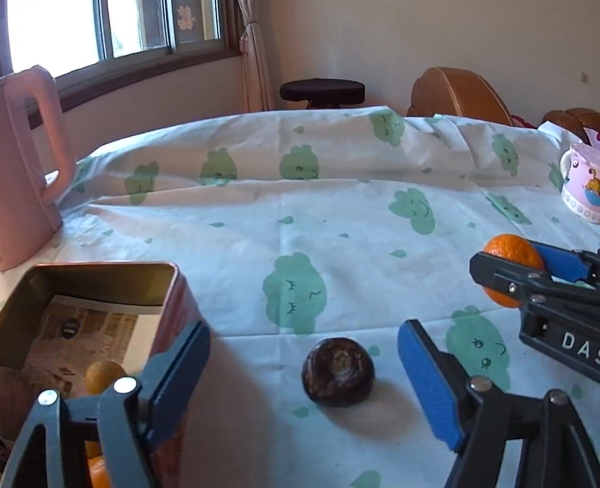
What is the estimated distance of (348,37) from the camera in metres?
1.911

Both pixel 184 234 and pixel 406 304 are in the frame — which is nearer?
pixel 406 304

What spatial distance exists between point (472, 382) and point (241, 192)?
27.3cm

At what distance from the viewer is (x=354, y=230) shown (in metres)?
0.256

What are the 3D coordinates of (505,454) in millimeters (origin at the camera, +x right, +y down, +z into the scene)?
(109, 111, 99)

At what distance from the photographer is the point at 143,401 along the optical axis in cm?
6.4

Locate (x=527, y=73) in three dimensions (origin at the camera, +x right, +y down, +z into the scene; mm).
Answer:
(1834, -1389, 1582)

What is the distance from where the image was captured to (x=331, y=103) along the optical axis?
1.819 metres

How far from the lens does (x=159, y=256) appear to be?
238 millimetres

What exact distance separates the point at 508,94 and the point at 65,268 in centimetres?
275.1

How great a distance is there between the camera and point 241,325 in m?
0.183

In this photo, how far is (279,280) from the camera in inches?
8.31

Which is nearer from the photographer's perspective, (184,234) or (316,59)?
(184,234)

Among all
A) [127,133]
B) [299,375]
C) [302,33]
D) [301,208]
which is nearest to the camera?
[299,375]

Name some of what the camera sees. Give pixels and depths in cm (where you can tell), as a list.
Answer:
- open pink tin (106, 266): 16.4 cm
- pink kettle (4, 171)
- dark stool (321, 90): 175.5 cm
- dark brown round fruit (337, 371): 13.4 cm
- pink cartoon mug (591, 190)

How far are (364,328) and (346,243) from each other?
0.276 ft

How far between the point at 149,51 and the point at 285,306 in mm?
1645

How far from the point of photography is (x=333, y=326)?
0.586ft
